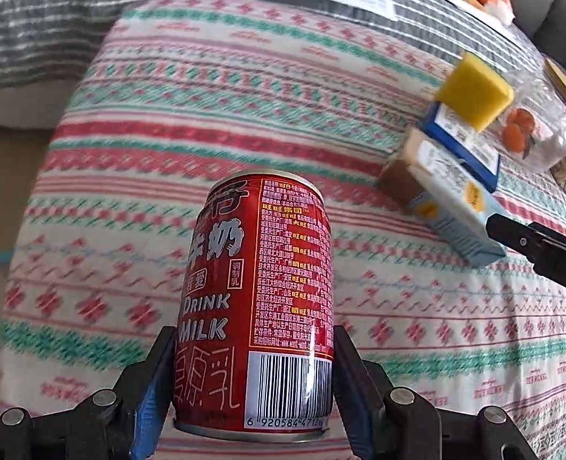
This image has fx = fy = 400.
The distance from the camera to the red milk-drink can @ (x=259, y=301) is 0.082 metres.
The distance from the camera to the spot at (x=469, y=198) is 0.222 metres.
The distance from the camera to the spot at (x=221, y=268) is 0.088 metres.
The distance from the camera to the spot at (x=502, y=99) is 0.244 metres.
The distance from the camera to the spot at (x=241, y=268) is 0.087 metres.
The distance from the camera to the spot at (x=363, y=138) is 0.266 metres.
